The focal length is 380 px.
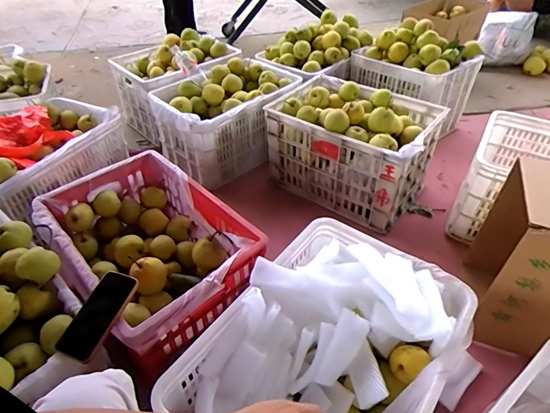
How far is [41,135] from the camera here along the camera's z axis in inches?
44.93

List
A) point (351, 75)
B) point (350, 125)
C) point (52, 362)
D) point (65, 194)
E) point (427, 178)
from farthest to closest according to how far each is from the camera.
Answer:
point (351, 75)
point (427, 178)
point (350, 125)
point (65, 194)
point (52, 362)

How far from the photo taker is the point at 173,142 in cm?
142.9

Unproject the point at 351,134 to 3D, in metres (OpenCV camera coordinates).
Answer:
(0.228, -0.214, 1.140)

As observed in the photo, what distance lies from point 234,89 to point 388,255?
953 mm

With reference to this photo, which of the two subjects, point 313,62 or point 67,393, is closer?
point 67,393

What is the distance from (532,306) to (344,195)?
0.581 m

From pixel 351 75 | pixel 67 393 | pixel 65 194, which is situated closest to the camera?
pixel 67 393

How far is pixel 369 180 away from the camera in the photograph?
3.784 ft

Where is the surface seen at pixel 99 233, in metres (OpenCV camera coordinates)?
(-0.453, 0.069, 0.950)

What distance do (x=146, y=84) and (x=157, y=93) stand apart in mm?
53

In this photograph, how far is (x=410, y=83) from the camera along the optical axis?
4.883 ft

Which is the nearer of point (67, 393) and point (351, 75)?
point (67, 393)

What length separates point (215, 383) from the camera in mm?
673

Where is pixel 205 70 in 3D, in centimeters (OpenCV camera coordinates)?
(-27.5, -53.4, 147.0)

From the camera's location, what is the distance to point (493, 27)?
2.046m

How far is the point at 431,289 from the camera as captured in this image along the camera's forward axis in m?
0.718

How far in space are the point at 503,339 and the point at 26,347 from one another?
1003 millimetres

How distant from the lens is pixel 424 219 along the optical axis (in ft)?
4.227

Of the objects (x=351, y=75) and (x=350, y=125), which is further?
(x=351, y=75)

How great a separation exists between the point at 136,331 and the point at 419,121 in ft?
3.545

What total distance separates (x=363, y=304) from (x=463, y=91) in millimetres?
1209

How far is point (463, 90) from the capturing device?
1.555 metres
